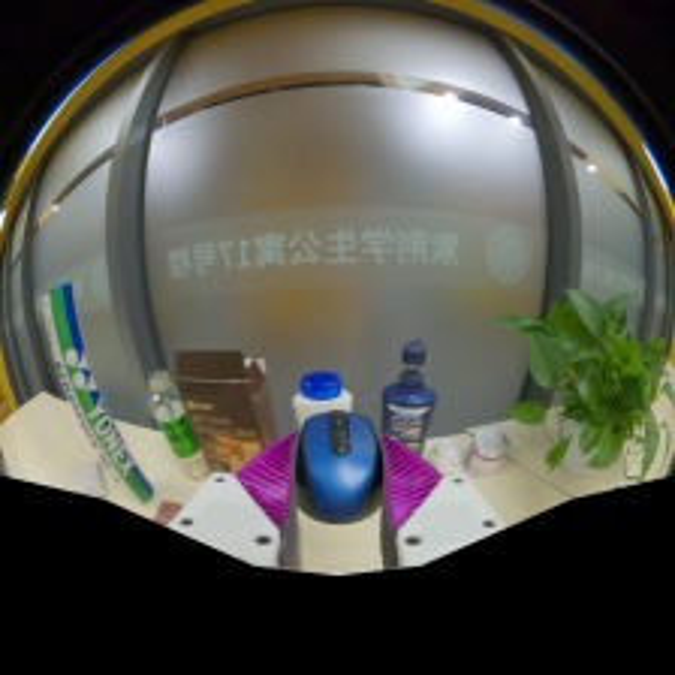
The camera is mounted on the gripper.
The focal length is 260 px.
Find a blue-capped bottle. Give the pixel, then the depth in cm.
<411, 393>, 35 cm
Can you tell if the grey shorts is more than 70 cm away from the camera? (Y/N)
I don't see any grey shorts in this image.
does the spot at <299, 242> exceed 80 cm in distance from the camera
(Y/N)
N
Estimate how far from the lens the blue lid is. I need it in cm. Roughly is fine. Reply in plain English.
About 34 cm.
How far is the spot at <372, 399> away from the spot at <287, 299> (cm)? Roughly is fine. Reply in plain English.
I get 28 cm.
